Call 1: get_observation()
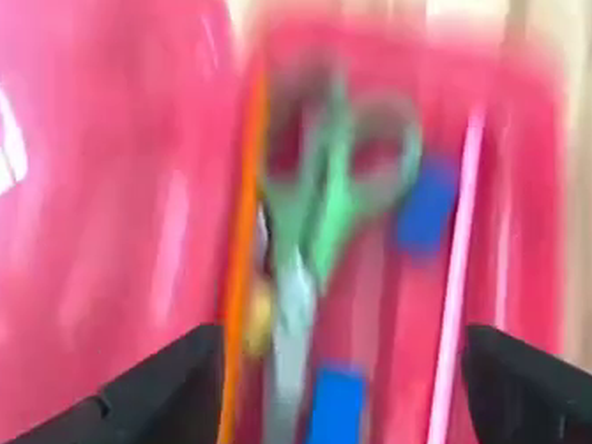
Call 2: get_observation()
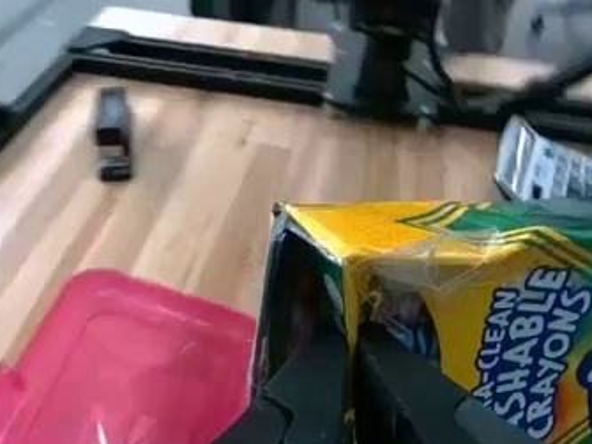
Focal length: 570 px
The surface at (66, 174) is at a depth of 56 cm.
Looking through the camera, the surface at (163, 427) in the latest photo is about 37 cm away.
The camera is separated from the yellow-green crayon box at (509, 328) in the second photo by 12 cm.
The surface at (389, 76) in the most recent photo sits 64 cm from the camera.
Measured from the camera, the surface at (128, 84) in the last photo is 69 cm away.
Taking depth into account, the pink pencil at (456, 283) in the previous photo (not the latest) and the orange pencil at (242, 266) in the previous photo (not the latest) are 9 cm apart.
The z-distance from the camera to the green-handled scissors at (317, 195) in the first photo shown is 25 cm.
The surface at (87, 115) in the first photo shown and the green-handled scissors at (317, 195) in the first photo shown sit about 11 cm from each other.
